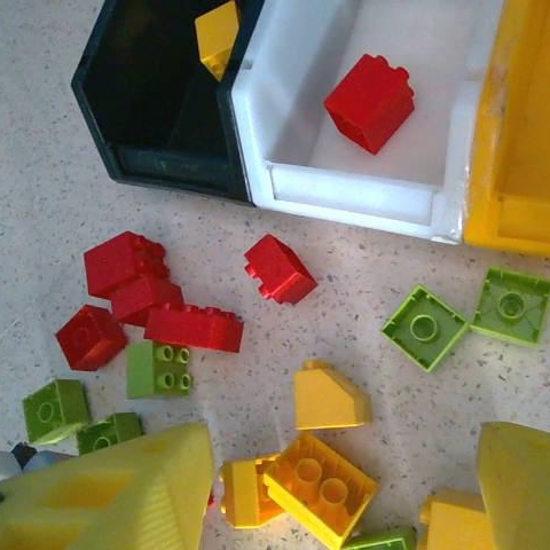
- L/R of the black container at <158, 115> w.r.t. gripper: left
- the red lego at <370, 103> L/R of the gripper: right
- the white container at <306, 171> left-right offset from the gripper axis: 1.9 cm left
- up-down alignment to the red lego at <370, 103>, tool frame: 5.0 cm up
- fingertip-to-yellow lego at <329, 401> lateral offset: 0.6 cm left
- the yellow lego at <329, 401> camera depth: 21.9 cm
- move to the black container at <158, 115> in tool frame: 13.1 cm left / 3.6 cm up / 27.1 cm forward
